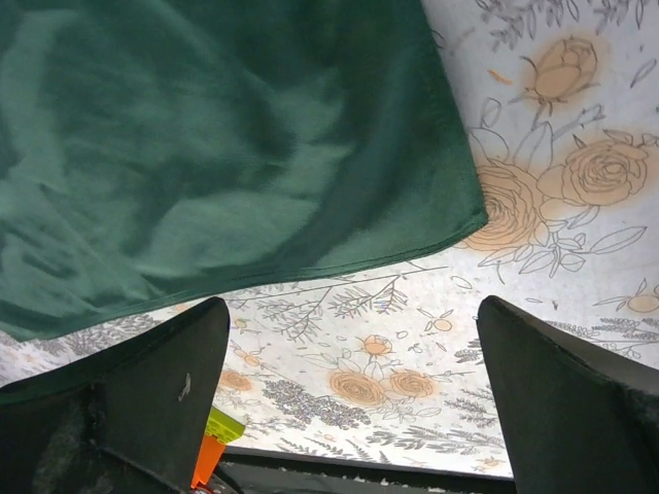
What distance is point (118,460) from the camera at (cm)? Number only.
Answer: 8.3
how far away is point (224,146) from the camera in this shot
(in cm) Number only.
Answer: 19.5
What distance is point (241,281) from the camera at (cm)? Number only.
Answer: 25.1
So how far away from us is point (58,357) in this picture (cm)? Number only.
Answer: 44.5
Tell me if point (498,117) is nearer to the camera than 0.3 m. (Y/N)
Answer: Y
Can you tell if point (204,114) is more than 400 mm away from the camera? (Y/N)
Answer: N
